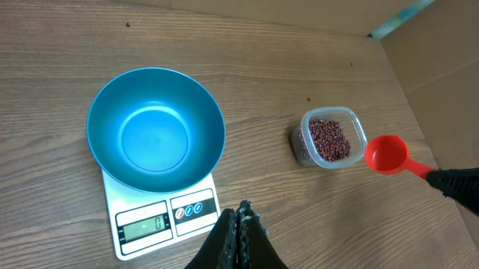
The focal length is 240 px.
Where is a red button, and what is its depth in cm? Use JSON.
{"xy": [180, 212], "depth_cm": 35.8}
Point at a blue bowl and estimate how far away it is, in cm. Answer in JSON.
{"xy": [157, 129], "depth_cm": 36.3}
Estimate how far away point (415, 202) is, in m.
0.64
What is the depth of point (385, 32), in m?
0.83
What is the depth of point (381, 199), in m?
0.58
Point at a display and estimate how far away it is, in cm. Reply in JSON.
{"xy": [148, 226], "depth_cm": 33.4}
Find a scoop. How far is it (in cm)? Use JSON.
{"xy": [388, 159], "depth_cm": 40.6}
